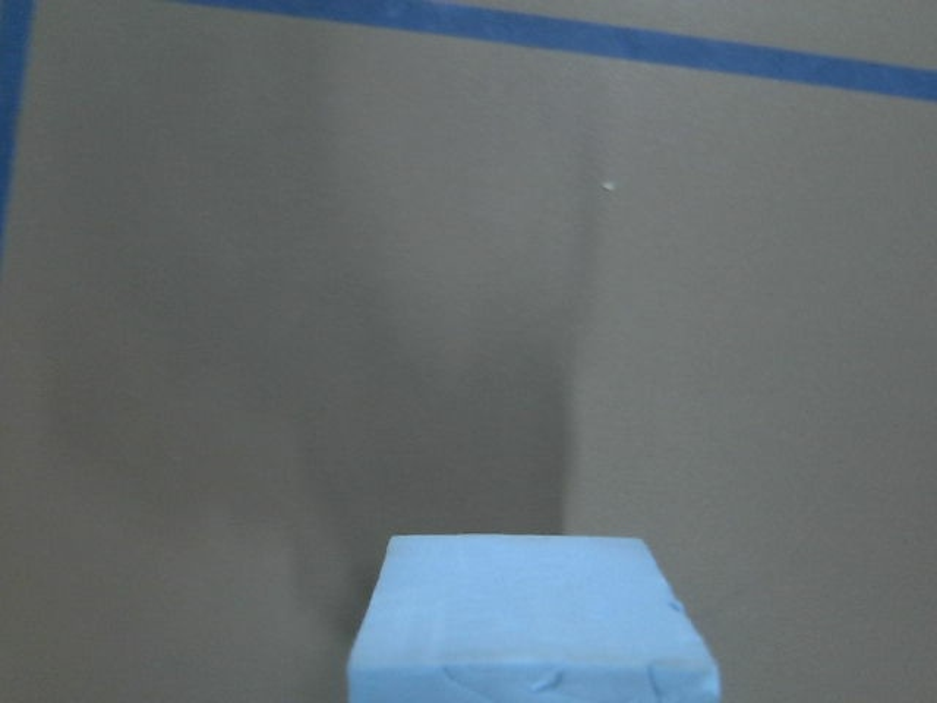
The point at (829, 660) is 0 mm above the tabletop.
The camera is 206 mm above the tabletop.
